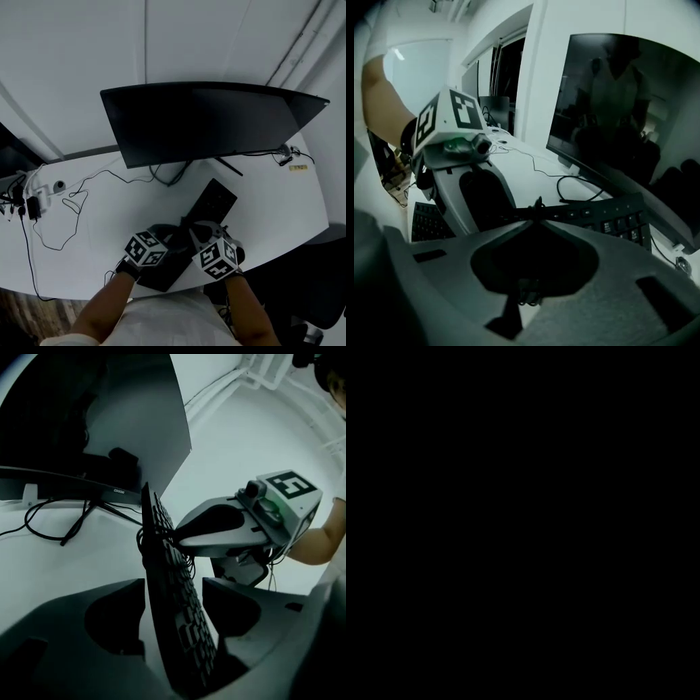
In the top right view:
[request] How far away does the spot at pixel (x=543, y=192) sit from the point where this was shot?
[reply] 32.9 centimeters
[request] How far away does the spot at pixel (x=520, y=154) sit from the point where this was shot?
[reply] 51.1 centimeters
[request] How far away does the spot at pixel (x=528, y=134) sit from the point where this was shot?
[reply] 70.4 centimeters
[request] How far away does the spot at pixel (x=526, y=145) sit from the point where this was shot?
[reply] 60.1 centimeters
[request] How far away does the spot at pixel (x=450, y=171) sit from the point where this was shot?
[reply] 10.5 centimeters
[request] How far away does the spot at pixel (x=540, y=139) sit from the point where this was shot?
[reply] 63.7 centimeters
